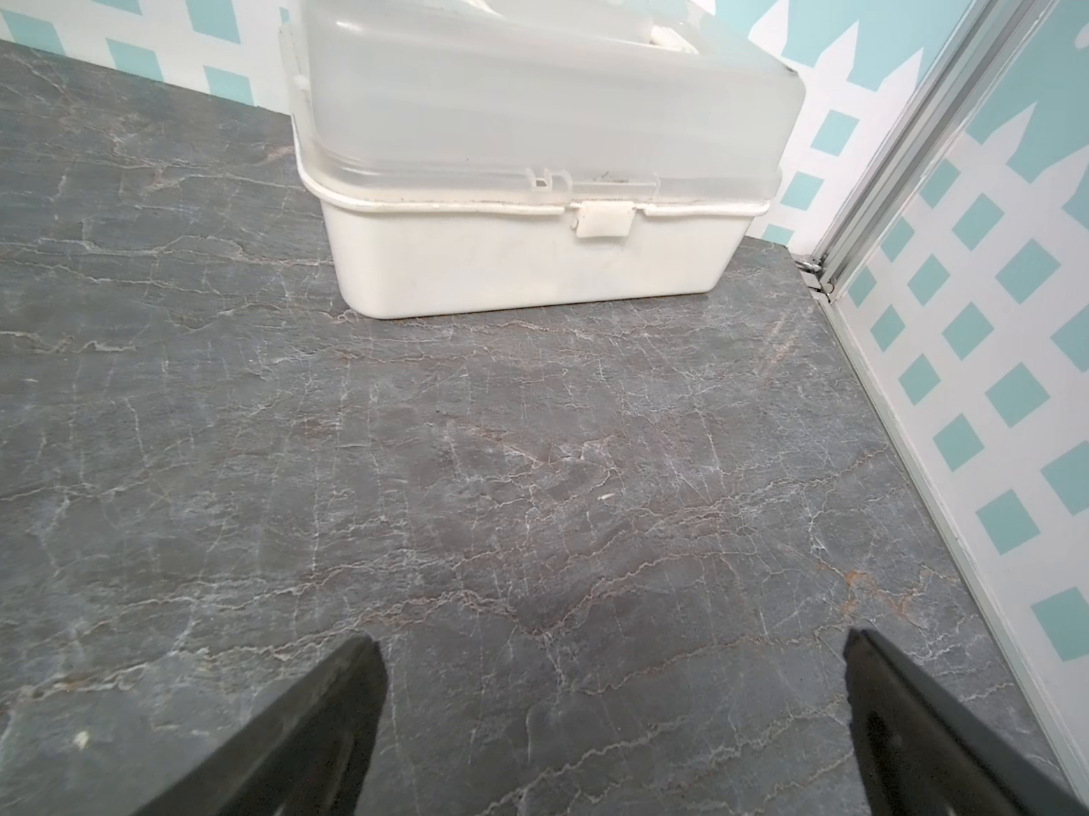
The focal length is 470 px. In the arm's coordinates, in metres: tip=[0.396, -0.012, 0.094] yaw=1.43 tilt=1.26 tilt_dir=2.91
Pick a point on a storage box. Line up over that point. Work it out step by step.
Storage box: at (542, 149)
Spot straight below the gripper: (542, 761)
Error right in the image: about -0.038 m
Error up in the image: about 0.200 m
Image right, in the arm's axes = (cos(yaw), sin(yaw)) = (cos(1.43), sin(1.43)) = (0.140, 0.990)
Image up, in the arm's axes = (-sin(yaw), cos(yaw)) = (-0.990, 0.140)
Move = error right * image right + error up * image up = -0.038 * (0.140, 0.990) + 0.200 * (-0.990, 0.140) = (-0.203, -0.010) m
New position = tip + move = (0.396, -0.012) + (-0.203, -0.010) = (0.193, -0.022) m
Length of the move = sqrt((-0.203)^2 + (-0.010)^2) = 0.203 m
Lined up before the move (within 0.02 m)? 0.203 >= 0.02, so no
